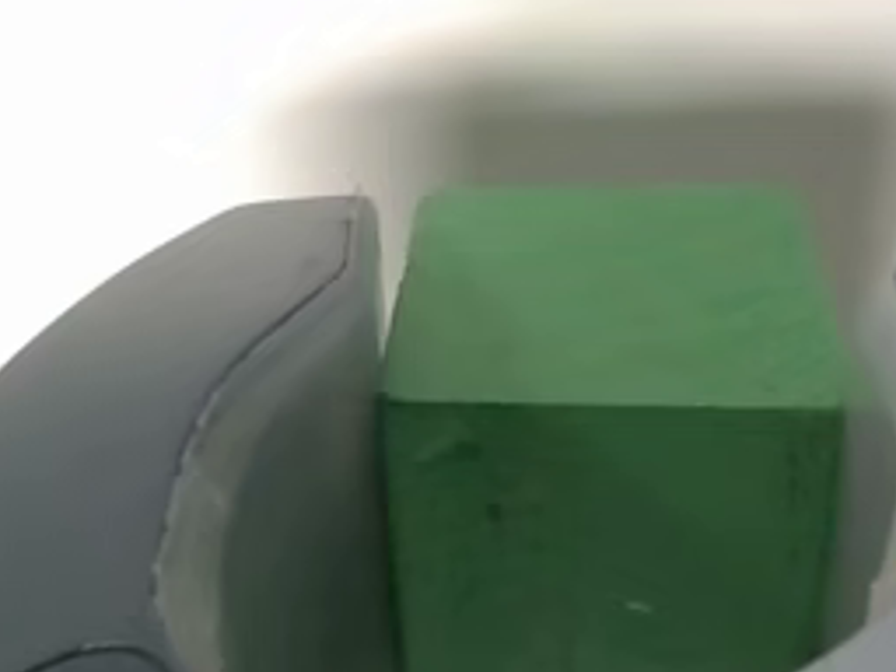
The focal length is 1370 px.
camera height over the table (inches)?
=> 6.8
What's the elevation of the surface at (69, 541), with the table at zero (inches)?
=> 4.4
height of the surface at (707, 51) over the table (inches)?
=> 0.0
